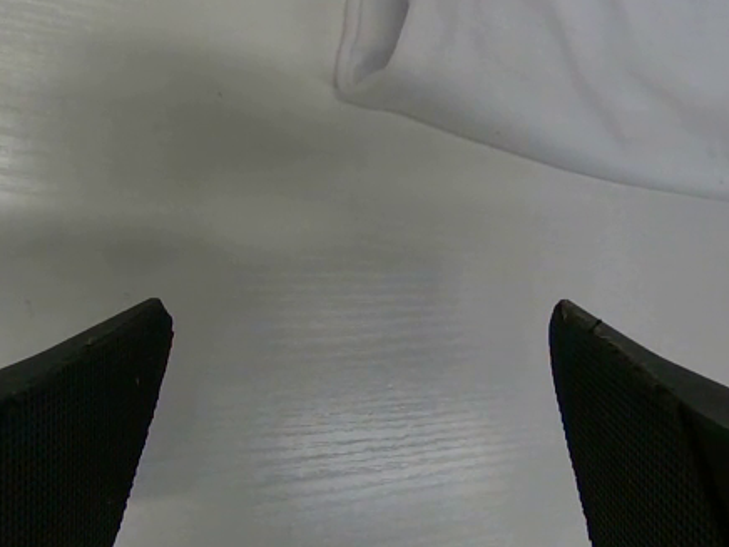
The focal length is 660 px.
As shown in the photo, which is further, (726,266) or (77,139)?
(726,266)

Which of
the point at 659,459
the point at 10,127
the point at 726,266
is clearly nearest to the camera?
the point at 659,459

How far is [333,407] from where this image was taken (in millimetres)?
209

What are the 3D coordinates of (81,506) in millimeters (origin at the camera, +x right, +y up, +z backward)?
(-45, -37, -108)

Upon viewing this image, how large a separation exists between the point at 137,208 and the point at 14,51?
0.157 feet

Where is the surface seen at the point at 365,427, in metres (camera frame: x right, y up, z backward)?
(0.000, -0.049, -0.214)

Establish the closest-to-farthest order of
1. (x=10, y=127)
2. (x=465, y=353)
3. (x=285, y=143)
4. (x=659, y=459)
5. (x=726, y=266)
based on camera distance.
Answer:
(x=659, y=459), (x=10, y=127), (x=285, y=143), (x=465, y=353), (x=726, y=266)

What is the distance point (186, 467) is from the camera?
193 mm

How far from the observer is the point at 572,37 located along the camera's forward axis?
21.9 centimetres

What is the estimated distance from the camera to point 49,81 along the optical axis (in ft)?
0.531

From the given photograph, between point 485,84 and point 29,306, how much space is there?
0.149m

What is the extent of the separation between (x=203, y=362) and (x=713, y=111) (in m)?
0.212

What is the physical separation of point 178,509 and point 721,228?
0.755ft

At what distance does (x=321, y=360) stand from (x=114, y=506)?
9.0cm

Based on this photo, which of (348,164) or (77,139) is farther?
(348,164)

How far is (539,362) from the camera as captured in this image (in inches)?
9.38

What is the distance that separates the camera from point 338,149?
0.638 ft

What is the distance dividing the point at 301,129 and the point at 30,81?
0.070 meters

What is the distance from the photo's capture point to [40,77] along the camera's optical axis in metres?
0.161

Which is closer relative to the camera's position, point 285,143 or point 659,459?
point 659,459

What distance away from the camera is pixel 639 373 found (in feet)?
0.321

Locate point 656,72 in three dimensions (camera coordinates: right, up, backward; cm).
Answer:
(10.8, 7.4, -23.5)

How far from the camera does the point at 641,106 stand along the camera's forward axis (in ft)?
0.771
